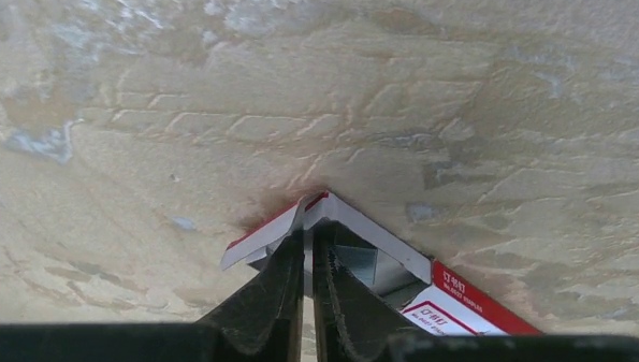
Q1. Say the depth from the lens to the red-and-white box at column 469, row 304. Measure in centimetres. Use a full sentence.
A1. The range from the camera to the red-and-white box at column 469, row 304 is 14.9cm.

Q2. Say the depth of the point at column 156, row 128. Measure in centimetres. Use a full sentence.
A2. The range from the camera to the point at column 156, row 128 is 12.3cm.

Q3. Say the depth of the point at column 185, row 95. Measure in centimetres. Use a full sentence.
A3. The range from the camera to the point at column 185, row 95 is 11.3cm.

